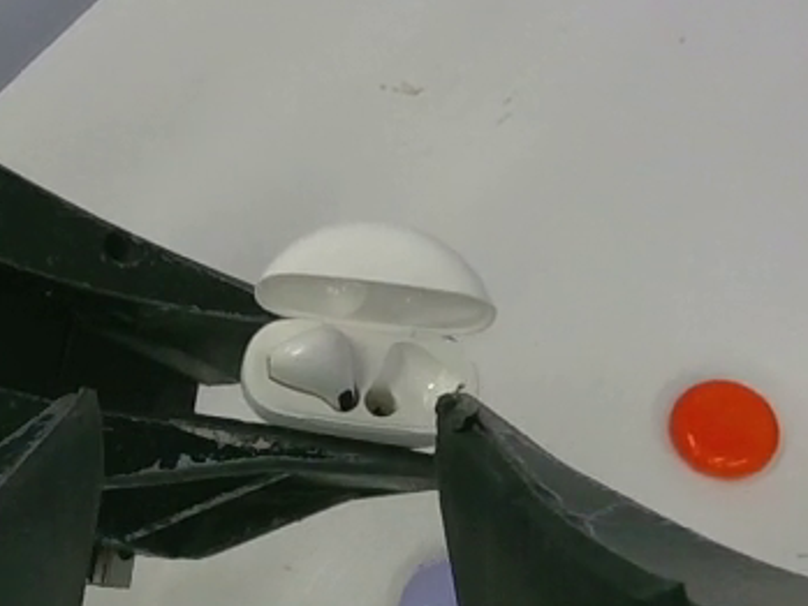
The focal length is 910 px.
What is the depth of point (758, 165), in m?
0.51
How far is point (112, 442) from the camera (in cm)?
18.3
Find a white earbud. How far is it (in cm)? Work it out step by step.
Location: (313, 364)
Endpoints: (280, 345), (357, 378)
Size in the image = √((357 - 280)² + (378 - 345)²) = 84 px
Actual size ≈ 1.6 cm
Depth = focal length · actual size / size in the image = 910 · 1.6 / 84 = 17.3 cm
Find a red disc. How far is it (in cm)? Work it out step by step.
Location: (725, 426)
Endpoints: (724, 380), (724, 477)
Size in the image = 477 - 380 = 97 px
Actual size ≈ 4.7 cm
Depth = focal length · actual size / size in the image = 910 · 4.7 / 97 = 44.1 cm
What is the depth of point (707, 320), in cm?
47.5
